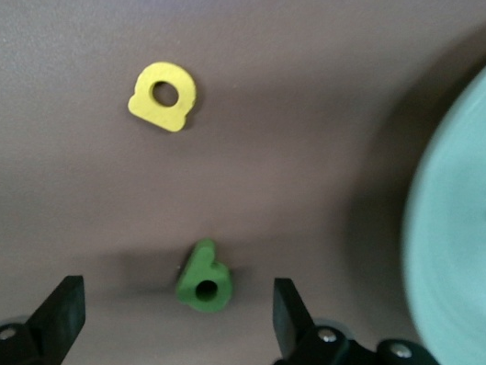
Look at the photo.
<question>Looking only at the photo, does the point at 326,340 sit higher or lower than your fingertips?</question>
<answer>lower</answer>
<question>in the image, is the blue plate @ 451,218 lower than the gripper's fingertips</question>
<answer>no</answer>
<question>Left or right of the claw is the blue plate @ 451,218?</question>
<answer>right</answer>
